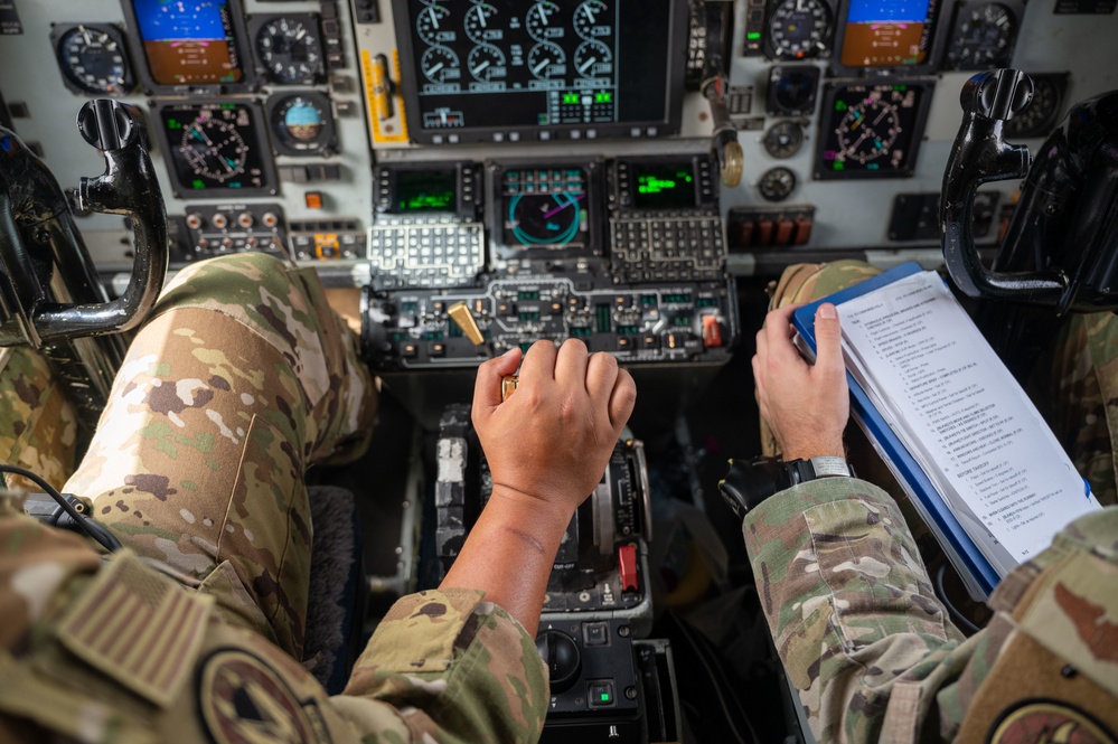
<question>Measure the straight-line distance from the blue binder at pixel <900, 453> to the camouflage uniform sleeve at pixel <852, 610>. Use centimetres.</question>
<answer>15.0cm</answer>
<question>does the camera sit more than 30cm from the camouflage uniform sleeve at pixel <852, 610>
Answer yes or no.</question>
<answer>Yes</answer>
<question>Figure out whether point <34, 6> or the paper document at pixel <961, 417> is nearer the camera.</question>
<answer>The paper document at pixel <961, 417></answer>
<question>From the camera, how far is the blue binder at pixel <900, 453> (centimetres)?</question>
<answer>71.5cm</answer>
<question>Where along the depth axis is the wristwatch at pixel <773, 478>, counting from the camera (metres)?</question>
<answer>0.716m</answer>
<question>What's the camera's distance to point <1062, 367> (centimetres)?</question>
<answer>85.2cm</answer>
